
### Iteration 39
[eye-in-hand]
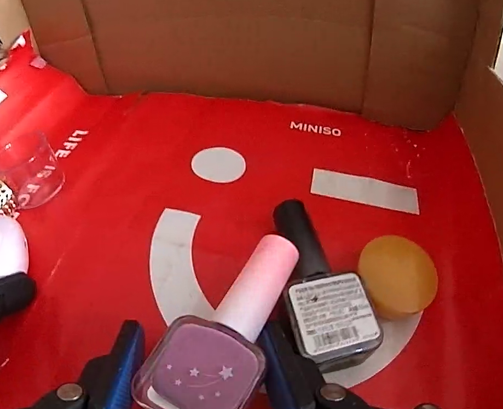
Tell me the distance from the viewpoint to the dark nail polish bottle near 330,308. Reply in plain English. The dark nail polish bottle near 330,308 is at a depth of 11.5 cm.
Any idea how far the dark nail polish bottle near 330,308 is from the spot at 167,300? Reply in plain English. Straight-line distance, the dark nail polish bottle near 330,308 to the spot at 167,300: 6.9 cm.
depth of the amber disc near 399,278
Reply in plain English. The camera's distance to the amber disc near 399,278 comes out to 12.7 cm.
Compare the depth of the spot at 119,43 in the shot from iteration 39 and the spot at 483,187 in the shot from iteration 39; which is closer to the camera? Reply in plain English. Depth-wise, of the spot at 119,43 in the shot from iteration 39 and the spot at 483,187 in the shot from iteration 39, the nearer is the spot at 483,187 in the shot from iteration 39.
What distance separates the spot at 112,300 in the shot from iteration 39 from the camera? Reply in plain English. From where the picture was taken, the spot at 112,300 in the shot from iteration 39 is about 13.6 cm away.

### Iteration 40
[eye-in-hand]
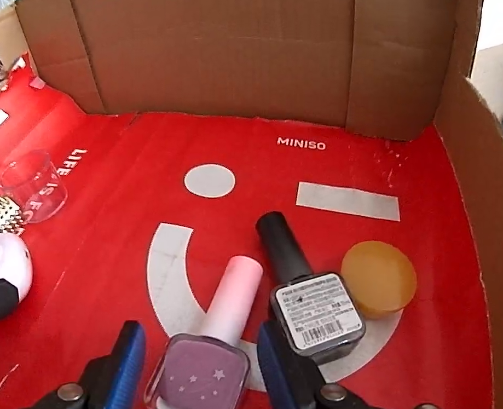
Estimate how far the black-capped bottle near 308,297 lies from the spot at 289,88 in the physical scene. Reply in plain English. The vector from the spot at 289,88 to the black-capped bottle near 308,297 has a length of 16.2 cm.
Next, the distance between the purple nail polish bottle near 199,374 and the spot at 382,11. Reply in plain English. In the real scene, the purple nail polish bottle near 199,374 and the spot at 382,11 are separated by 22.5 cm, point to point.
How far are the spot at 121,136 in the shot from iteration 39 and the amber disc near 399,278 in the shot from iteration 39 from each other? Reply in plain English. Straight-line distance, the spot at 121,136 in the shot from iteration 39 to the amber disc near 399,278 in the shot from iteration 39: 19.6 cm.
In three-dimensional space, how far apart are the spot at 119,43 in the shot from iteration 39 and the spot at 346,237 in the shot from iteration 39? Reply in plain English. distance from the spot at 119,43 in the shot from iteration 39 to the spot at 346,237 in the shot from iteration 39 is roughly 22.0 cm
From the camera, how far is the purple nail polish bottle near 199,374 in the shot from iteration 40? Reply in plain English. Seen from the camera, the purple nail polish bottle near 199,374 in the shot from iteration 40 lies at a depth of 10.9 cm.
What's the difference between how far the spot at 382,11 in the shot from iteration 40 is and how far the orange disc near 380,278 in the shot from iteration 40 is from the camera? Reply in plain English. Relative to the camera, the spot at 382,11 in the shot from iteration 40 is deeper than the orange disc near 380,278 in the shot from iteration 40 by 3.8 cm.
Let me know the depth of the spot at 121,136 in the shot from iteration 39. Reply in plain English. The camera is separated from the spot at 121,136 in the shot from iteration 39 by 22.2 cm.
